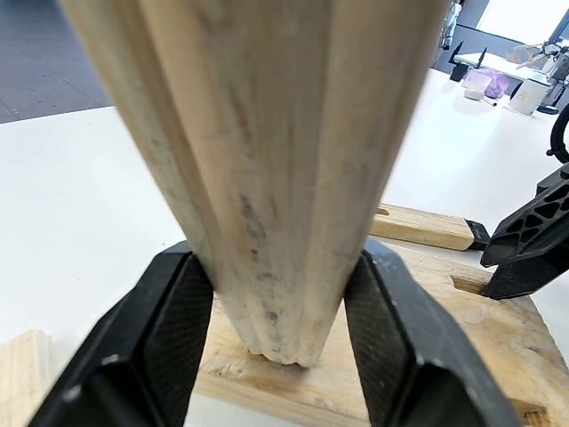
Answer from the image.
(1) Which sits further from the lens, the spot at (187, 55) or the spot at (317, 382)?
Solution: I'd go with the spot at (317, 382).
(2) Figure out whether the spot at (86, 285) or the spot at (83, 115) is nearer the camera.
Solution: Closer: the spot at (86, 285)
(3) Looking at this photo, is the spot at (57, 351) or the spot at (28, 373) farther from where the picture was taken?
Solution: I'd go with the spot at (57, 351).
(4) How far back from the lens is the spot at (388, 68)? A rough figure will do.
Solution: Around 4 centimeters.
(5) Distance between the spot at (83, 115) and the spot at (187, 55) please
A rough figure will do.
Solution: It comes to 32 centimeters.
